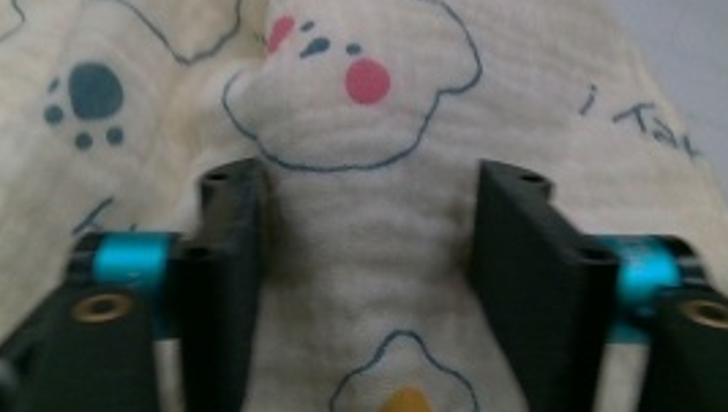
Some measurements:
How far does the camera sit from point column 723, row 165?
Approx. 14.0 cm.

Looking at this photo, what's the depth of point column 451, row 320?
Approx. 10.3 cm.

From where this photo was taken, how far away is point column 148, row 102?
Approx. 12.8 cm.

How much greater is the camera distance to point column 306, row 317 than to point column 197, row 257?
Approx. 2.6 cm.

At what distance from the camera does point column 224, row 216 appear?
Approx. 8.5 cm.

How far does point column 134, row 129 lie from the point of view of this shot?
Approx. 12.2 cm.

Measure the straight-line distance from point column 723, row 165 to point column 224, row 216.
Approx. 11.5 cm.

